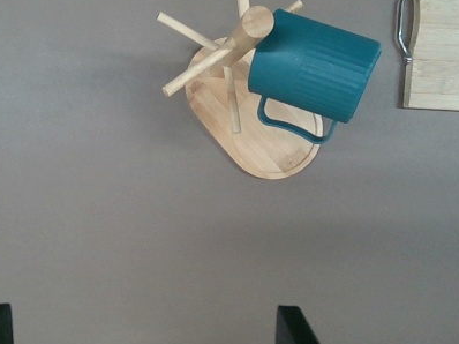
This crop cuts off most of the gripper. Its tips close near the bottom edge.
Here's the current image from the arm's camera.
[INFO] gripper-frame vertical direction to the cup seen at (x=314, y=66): up
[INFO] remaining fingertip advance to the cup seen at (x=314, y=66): 9.0 inches
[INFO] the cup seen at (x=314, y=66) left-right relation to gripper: right
